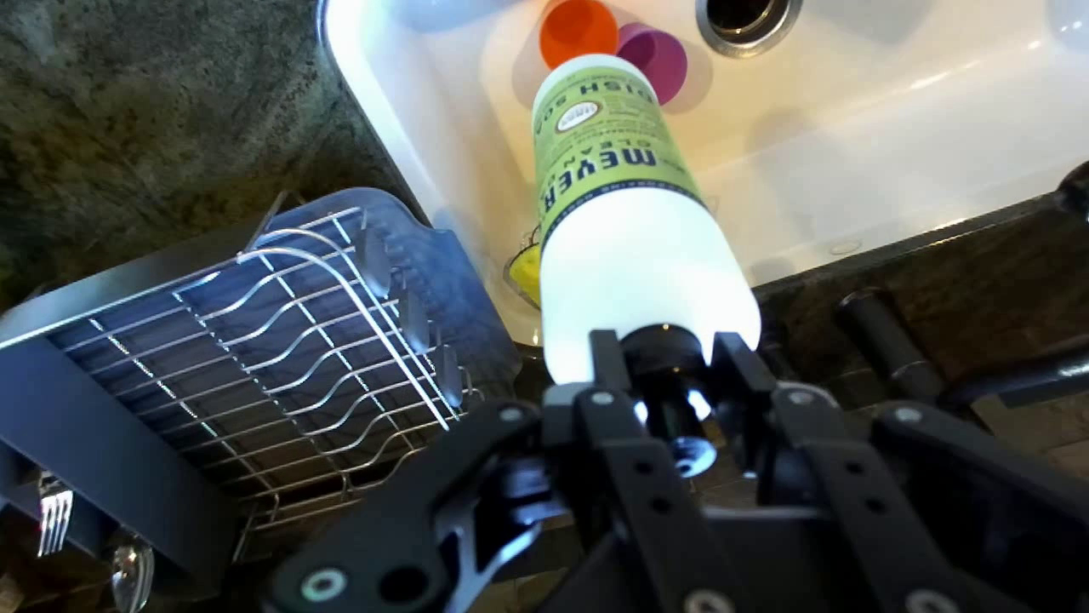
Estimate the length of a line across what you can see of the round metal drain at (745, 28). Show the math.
Actual size ≈ 9.8 cm
Endpoints: (698, 28), (789, 28)
Size in the image = 789 - 698 = 91 px
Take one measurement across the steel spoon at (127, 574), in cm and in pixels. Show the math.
Actual size ≈ 3.7 cm
Endpoints: (111, 574), (153, 574)
Size in the image = 153 - 111 = 42 px
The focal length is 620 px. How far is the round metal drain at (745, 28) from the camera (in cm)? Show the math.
Distance = focal length · actual size / size in the image = 620 · 9.8 / 91 = 66.8 cm
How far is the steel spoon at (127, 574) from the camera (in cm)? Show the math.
Distance = focal length · actual size / size in the image = 620 · 3.7 / 42 = 54.6 cm
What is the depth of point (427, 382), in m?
0.575
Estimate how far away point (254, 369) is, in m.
0.585
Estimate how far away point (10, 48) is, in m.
0.454
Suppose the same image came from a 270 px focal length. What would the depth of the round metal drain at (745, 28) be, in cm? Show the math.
Distance = focal length · actual size / size in the image = 270 · 9.8 / 91 = 29.1 cm
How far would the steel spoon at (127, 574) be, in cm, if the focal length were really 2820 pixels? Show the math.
Distance = focal length · actual size / size in the image = 2820 · 3.7 / 42 = 248.4 cm
